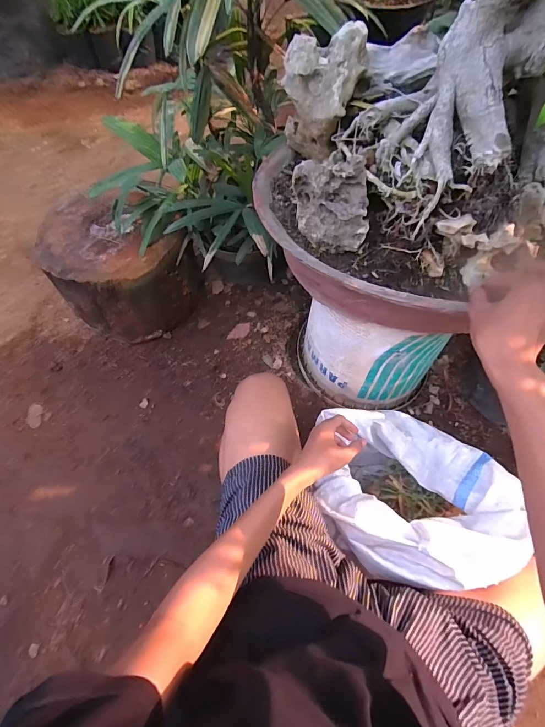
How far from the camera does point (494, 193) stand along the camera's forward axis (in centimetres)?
39.1

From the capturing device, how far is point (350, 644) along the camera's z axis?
0.356m

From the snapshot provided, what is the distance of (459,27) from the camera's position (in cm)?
34.9

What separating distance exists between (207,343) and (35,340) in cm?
47.0

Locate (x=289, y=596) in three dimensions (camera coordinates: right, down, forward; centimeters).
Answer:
(2.1, 28.6, 44.6)

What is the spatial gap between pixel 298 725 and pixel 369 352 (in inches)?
19.96

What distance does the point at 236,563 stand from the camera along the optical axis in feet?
1.389

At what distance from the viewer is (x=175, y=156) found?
2.632 feet

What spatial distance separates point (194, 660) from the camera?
370mm

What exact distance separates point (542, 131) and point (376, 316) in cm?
27.8

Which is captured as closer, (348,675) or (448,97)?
(348,675)

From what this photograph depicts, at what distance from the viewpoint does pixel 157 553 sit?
29.47 inches

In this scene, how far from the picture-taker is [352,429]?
0.621 metres

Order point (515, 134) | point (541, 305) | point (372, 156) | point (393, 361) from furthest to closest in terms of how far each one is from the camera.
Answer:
point (393, 361)
point (515, 134)
point (372, 156)
point (541, 305)

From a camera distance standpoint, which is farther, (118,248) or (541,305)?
(118,248)

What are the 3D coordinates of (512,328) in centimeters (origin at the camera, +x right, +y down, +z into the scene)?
(23.4, -3.4, 35.3)

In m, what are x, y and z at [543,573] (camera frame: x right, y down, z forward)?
(0.232, 0.180, 0.310)

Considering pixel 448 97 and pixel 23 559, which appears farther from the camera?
pixel 23 559

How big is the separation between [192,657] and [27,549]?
599 millimetres

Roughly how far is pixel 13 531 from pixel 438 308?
0.939 metres

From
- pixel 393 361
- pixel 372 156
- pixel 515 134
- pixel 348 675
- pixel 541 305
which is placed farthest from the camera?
pixel 393 361

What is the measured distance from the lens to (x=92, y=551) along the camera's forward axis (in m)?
0.739

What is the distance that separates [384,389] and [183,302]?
1.829ft
